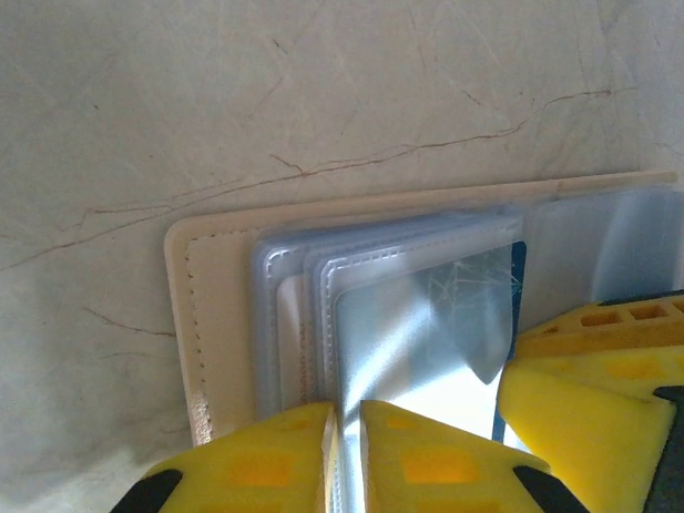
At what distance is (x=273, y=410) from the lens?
0.09m

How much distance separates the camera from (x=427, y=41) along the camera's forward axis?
89 mm

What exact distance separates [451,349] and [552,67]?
7.5 cm

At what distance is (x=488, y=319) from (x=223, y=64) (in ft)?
0.27

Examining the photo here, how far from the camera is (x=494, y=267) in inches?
4.19

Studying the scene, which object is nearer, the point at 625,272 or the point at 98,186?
the point at 98,186

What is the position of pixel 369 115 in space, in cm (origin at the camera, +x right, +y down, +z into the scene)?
(0.6, -2.8, 8.8)

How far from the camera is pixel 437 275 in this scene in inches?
3.83

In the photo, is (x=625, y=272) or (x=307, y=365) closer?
(x=307, y=365)

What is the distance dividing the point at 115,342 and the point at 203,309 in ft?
0.05

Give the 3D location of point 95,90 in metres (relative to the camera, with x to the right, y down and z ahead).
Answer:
(-0.037, -0.025, 0.064)

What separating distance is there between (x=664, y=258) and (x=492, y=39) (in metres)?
0.13

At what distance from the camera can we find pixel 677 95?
0.14 m

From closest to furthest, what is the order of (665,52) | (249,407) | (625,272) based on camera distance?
(249,407) < (665,52) < (625,272)

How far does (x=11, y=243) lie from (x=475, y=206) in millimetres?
96

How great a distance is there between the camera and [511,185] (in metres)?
0.11

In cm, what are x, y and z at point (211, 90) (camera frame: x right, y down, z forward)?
(-2.2, -2.8, 7.2)

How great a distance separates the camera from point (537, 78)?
108 millimetres

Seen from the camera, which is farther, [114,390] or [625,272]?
[625,272]

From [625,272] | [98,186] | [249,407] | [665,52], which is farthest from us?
[625,272]

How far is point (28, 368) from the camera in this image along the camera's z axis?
0.235ft

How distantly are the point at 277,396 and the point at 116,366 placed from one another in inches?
1.21

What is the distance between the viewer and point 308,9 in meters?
0.08
